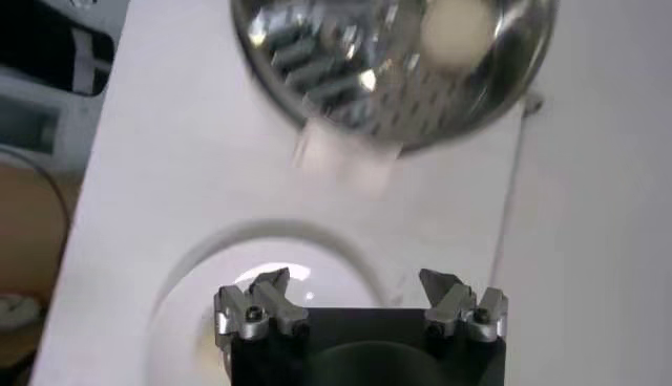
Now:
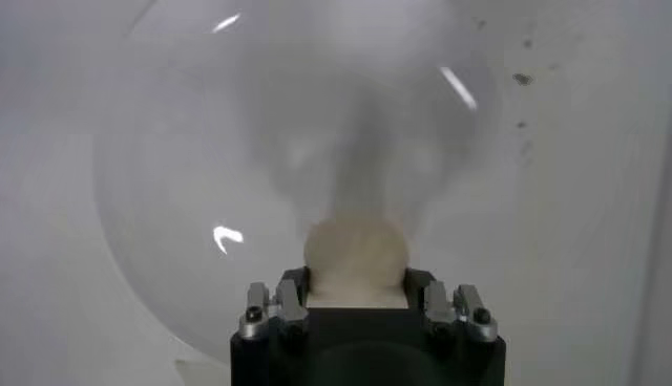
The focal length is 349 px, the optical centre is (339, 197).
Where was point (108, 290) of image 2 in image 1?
out of view
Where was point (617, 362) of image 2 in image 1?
out of view
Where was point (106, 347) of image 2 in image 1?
out of view
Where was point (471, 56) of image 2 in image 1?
[372, 285]
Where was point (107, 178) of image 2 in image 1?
[153, 347]
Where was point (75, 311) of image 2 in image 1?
out of view
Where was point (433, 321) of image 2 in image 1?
on the gripper
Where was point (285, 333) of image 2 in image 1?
on the gripper
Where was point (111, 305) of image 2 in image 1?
out of view
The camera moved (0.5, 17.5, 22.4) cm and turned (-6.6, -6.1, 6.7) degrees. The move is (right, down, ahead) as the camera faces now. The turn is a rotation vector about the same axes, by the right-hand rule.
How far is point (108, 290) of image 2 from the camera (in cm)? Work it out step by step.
Match in image 1: out of view, so can't triangulate
Estimated depth ≈ 27.5 cm
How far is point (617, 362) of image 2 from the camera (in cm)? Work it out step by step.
Match in image 1: out of view, so can't triangulate
Estimated depth ≈ 36.4 cm
